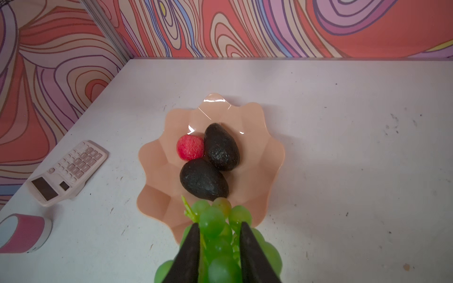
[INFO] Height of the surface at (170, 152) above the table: 1.2 inches
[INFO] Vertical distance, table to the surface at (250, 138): 1.1 inches
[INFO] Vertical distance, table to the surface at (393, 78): 0.0 inches
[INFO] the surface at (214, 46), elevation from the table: 0.6 inches
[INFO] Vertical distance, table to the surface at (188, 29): 2.8 inches
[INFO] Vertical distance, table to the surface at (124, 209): 0.0 inches
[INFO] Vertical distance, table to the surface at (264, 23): 2.7 inches
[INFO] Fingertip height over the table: 7.4 inches
